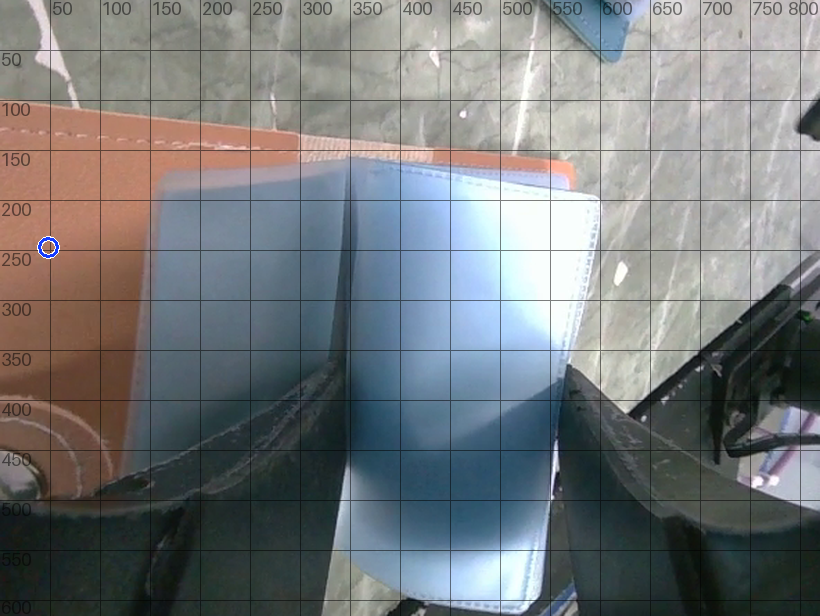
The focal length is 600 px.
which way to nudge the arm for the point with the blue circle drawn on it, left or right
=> Left!
